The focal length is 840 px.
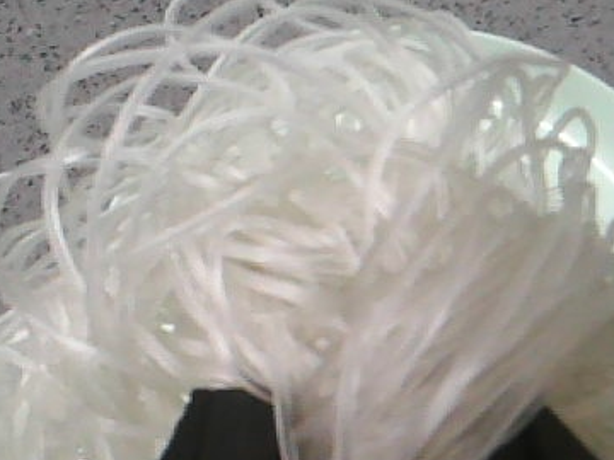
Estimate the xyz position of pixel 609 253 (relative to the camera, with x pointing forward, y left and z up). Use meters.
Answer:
(0.116, -0.042, -0.003)

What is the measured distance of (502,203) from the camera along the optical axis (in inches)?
4.55

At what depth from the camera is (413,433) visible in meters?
0.099

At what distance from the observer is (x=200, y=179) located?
135mm

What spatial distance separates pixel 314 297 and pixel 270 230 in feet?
0.046

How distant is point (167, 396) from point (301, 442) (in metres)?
0.028

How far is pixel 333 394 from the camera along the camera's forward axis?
10.5cm

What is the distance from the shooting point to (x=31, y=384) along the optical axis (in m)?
0.143

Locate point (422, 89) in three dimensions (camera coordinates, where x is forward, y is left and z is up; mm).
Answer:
(138, -19, 23)

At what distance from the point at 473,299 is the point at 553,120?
16.8 centimetres

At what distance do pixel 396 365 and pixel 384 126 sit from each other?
4.3 centimetres

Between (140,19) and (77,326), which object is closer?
(77,326)

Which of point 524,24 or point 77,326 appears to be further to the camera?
point 524,24

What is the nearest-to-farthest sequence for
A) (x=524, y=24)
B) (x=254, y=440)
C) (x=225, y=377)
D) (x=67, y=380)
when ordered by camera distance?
(x=254, y=440) < (x=225, y=377) < (x=67, y=380) < (x=524, y=24)

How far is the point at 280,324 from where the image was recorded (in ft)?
0.375

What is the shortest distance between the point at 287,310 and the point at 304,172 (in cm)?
2.4

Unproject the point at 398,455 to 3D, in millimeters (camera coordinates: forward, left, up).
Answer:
(99, -11, -27)

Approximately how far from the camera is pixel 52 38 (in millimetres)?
304

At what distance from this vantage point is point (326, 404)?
10.4 centimetres

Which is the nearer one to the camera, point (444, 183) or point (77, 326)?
point (444, 183)

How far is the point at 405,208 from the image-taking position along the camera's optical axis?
4.68 inches

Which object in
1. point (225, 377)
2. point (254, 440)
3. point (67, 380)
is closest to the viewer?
point (254, 440)
